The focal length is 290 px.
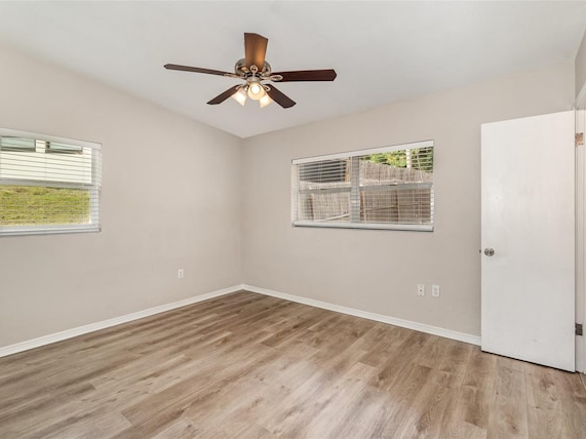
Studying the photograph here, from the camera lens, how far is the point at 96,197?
11.0ft

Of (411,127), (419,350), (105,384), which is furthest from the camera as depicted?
(411,127)

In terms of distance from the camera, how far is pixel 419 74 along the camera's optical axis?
2.70 meters

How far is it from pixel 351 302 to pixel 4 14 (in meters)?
4.22

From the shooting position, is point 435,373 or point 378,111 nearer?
point 435,373

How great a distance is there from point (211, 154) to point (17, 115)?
2134 millimetres

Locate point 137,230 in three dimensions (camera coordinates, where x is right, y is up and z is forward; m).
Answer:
(-1.91, -0.13, 3.66)

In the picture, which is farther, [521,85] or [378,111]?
[378,111]

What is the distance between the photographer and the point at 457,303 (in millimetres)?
2915

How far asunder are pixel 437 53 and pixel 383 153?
1206 millimetres

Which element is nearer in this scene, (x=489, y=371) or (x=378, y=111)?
(x=489, y=371)

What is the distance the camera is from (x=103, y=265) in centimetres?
337

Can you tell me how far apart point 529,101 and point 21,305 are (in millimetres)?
5020

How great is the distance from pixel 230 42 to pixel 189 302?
3.27m

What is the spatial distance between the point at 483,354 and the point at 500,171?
1.64 m

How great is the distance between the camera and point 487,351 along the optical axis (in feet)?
8.58

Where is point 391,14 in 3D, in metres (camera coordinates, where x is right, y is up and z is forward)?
(0.68, 1.42, 2.02)

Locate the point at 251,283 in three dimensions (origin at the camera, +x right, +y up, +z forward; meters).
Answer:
(-0.67, -1.05, 4.81)

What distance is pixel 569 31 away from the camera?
204 cm

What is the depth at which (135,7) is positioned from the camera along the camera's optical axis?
222 centimetres

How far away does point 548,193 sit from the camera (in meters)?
2.34

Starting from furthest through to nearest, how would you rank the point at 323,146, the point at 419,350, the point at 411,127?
the point at 323,146 > the point at 411,127 > the point at 419,350

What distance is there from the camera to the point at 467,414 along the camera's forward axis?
6.03 feet
